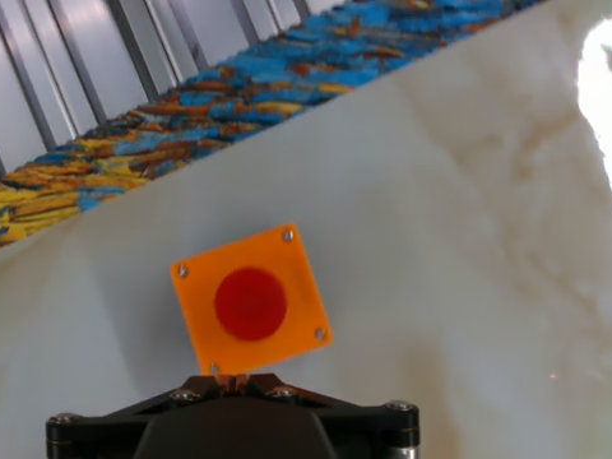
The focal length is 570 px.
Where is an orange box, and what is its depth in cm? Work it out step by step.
Location: (247, 292)
Endpoints: (187, 324), (314, 282)
Span in the image = sqrt((314 - 187)^2 + (324 - 282)^2) = 134 px
Real span: about 7.8 cm
Depth = focal length * real span / span in the image = 570 * 7.8 / 134 = 33.2 cm
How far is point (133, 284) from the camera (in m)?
0.40
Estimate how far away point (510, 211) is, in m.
0.40
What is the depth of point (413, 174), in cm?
39.8
